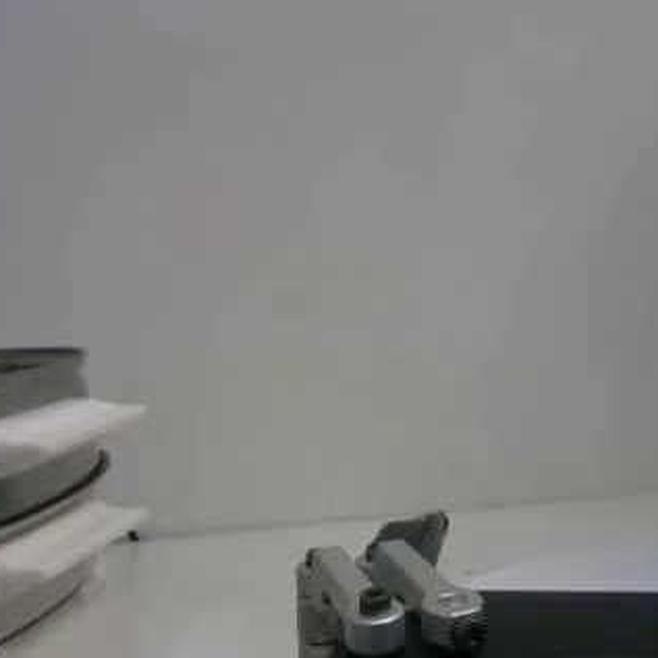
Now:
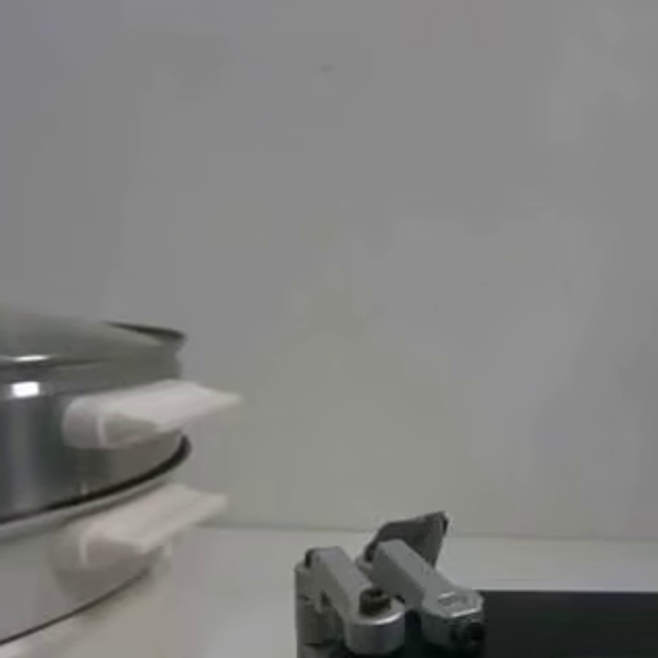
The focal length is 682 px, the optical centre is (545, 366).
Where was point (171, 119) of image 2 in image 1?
[61, 128]
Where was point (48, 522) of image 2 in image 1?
out of view
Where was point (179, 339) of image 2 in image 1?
[79, 354]
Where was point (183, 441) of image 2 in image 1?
[101, 455]
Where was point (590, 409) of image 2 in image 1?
[533, 372]
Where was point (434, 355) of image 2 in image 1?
[369, 338]
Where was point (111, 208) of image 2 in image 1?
[13, 228]
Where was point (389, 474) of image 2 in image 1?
[340, 462]
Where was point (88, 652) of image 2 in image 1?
out of view
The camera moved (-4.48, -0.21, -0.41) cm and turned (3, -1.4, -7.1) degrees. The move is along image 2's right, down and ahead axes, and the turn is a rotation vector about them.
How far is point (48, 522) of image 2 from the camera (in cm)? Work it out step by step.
Same point in image 1: out of view, so can't triangulate
Depth ≈ 31.0 cm
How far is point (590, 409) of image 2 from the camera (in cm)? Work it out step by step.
Same point in image 1: (533, 372)
Lens distortion: small
Without the rotation = (533, 372) rotated by (-3, 1.4, 7.1) degrees = (547, 407)
Shift in x = 547 - 590 = -43 px
Pixels from centre = 547 - 545 = 2 px
Depth = (focal length × move right - pixels from centre × move ahead) / shift = (682 × (-4.48) - 2 × (-0.41)) / (-43) = (-3055.36 - (-0.82)) / (-43) = -3054.54 / (-43) = 71.0 cm
